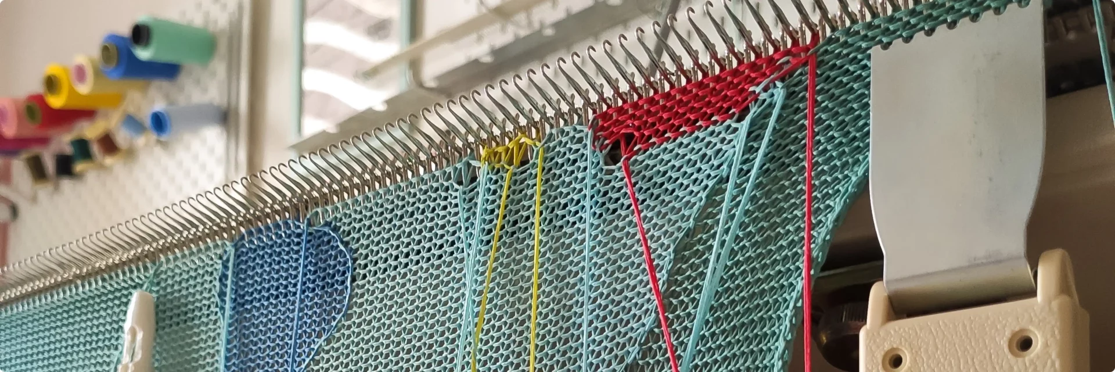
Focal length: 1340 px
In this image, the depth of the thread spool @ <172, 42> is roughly one hundred sixty-seven centimetres.
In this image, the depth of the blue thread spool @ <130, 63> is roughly one hundred sixty-nine centimetres.
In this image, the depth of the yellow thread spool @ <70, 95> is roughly one hundred seventy-three centimetres.
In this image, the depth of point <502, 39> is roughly one hundred thirty-three centimetres.
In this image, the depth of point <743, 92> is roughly one hundred two centimetres.
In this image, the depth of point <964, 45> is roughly ninety-four centimetres.
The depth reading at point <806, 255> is ninety-six centimetres.
